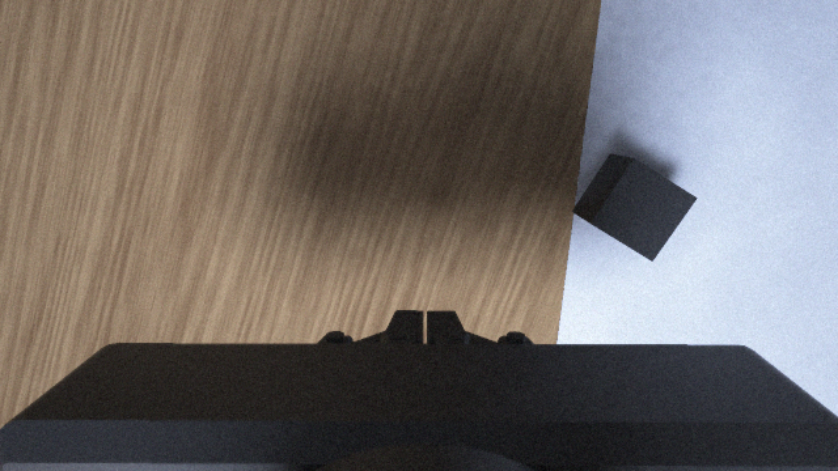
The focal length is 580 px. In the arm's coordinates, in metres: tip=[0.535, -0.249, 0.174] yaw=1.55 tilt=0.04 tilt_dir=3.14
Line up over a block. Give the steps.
Block: pixel (634, 204)
Where the gripper would land: (425, 263)
Offset right in the picture ≈ 0.079 m
Offset up in the picture ≈ 0.031 m
Picture right, in the arm's axes = (cos(yaw), sin(yaw)) = (cos(1.55), sin(1.55)) = (0.021, 1.000)
Picture up, in the arm's axes = (-sin(yaw), cos(yaw)) = (-1.000, 0.021)
Move = offset right · picture right + offset up · picture up = 0.079 · (0.021, 1.000) + 0.031 · (-1.000, 0.021) = (-0.029, 0.080) m
New position = tip + move = (0.535, -0.249) + (-0.029, 0.080) = (0.506, -0.169) m
Distance to move = √((-0.029)² + 0.080²) = 0.085 m
Lined up already (within 0.02 m)? 0.085 ≥ 0.02, so no
